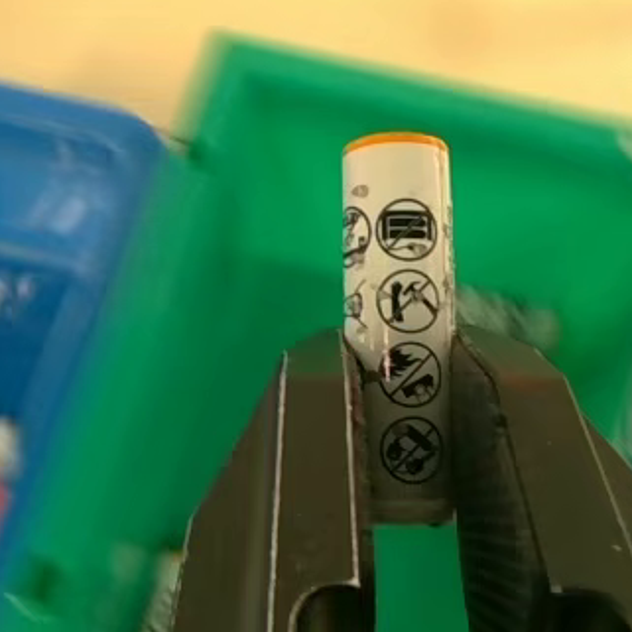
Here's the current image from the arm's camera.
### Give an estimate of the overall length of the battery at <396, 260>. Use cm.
It's about 4.4 centimetres long.

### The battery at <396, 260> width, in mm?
Approximately 13 millimetres.

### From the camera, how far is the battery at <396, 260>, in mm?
The depth is 89 millimetres.

